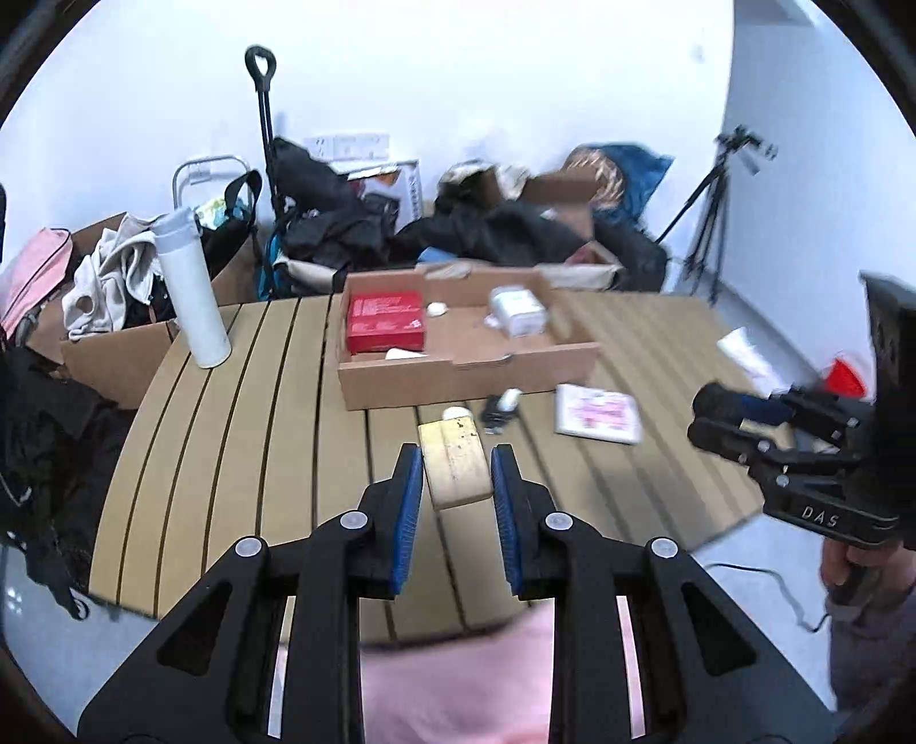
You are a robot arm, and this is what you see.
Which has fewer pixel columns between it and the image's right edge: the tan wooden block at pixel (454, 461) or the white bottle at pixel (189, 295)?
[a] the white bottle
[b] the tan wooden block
[b]
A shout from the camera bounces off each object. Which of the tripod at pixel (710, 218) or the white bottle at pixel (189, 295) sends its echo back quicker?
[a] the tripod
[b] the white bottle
[b]
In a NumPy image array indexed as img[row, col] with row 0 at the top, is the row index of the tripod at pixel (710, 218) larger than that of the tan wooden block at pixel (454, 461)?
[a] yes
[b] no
[b]
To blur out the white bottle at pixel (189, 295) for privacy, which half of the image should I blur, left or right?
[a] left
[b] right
[a]
